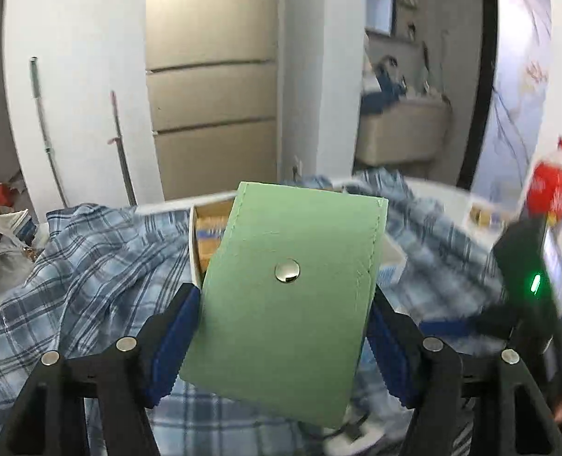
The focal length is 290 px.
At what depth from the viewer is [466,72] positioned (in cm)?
150.1

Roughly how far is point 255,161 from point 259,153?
0.039 metres

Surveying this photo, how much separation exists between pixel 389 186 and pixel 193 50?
2.825 ft

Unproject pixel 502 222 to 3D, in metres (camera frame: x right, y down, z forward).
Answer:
(0.429, -0.003, 0.430)

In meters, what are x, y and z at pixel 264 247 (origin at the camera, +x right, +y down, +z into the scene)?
(-0.007, 0.008, 0.117)

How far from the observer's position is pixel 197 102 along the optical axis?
997 millimetres

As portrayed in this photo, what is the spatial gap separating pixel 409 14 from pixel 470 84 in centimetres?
70.0

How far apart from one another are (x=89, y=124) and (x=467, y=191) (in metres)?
2.586

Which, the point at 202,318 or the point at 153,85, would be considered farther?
the point at 153,85

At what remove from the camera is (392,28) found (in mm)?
1567

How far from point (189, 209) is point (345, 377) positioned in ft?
1.415

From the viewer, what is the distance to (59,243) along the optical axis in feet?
1.027

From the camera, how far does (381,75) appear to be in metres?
1.710

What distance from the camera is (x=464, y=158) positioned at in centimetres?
178.0

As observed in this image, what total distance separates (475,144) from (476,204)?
159.2 centimetres

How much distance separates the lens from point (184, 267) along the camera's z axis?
0.355 m

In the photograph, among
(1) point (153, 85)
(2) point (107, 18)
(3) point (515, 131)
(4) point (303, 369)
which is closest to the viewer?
(4) point (303, 369)

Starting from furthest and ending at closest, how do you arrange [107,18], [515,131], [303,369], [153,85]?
1. [515,131]
2. [107,18]
3. [153,85]
4. [303,369]

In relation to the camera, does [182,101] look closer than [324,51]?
Yes

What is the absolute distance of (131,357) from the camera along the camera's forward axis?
0.219 ft

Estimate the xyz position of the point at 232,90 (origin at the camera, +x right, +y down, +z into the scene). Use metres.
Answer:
(-0.191, -0.541, 1.022)

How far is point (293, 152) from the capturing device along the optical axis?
1.685 metres
